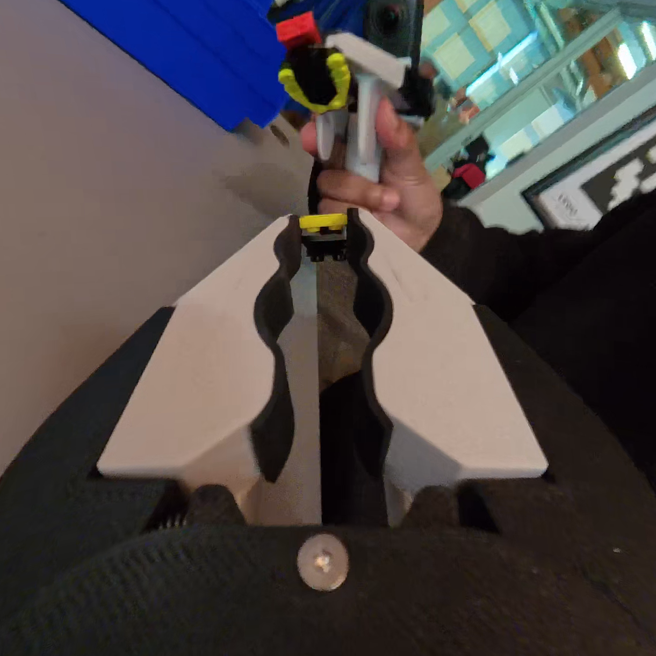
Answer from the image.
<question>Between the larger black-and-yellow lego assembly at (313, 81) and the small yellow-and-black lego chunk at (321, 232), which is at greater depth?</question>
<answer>the larger black-and-yellow lego assembly</answer>
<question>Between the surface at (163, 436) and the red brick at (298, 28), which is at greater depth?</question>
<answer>the red brick at (298, 28)</answer>
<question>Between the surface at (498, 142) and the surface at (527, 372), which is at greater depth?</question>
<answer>the surface at (498, 142)</answer>
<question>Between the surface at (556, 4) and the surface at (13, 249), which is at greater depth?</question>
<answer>the surface at (556, 4)</answer>
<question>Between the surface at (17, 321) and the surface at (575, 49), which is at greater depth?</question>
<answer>the surface at (575, 49)</answer>
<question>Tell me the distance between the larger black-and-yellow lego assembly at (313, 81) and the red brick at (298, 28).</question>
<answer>2.4 cm</answer>
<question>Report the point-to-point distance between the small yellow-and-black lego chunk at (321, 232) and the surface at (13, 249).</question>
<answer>13.3 cm</answer>
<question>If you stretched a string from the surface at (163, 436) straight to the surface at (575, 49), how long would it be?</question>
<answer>438.0 cm</answer>
